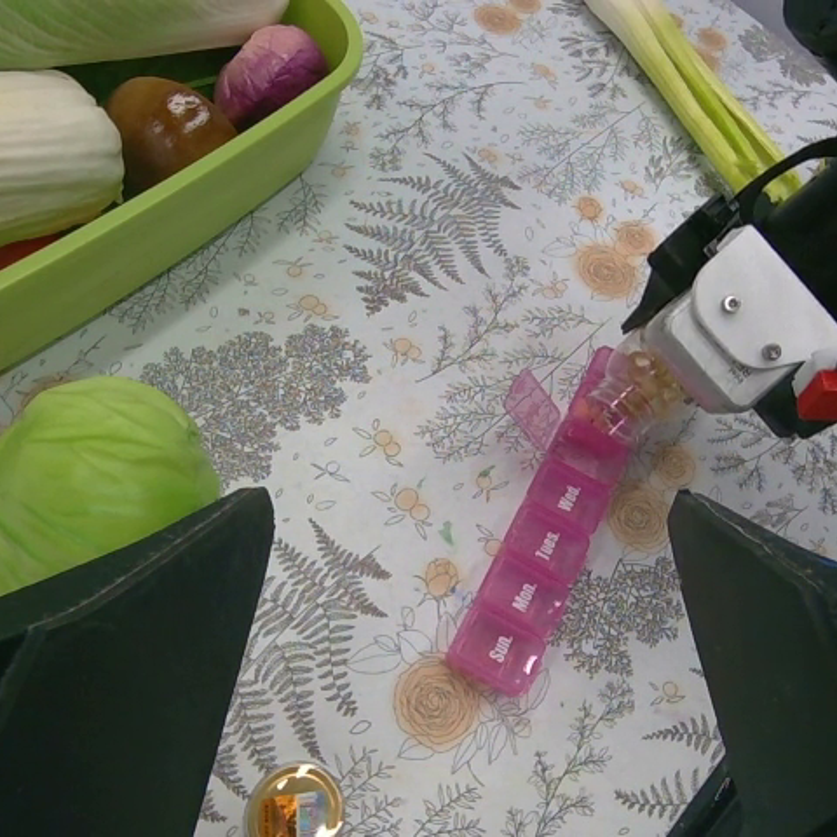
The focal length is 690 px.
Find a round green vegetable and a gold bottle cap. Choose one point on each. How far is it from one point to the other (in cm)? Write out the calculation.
Round green vegetable: pixel (102, 462), depth ≈ 23.7 cm
Gold bottle cap: pixel (295, 801), depth ≈ 27.0 cm
Gap in the image plane ≈ 14.9 cm
Depth gap = 27.0 - 23.7 = 3.3 cm
Straight-line distance = sqrt(gap in the image plane^2 + depth gap^2) = sqrt(14.9^2 + 3.3^2) = 15.3 cm
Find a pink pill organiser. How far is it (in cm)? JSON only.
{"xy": [497, 649], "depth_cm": 30.5}
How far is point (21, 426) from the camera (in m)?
0.251
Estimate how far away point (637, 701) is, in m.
0.330
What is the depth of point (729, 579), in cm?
11.6
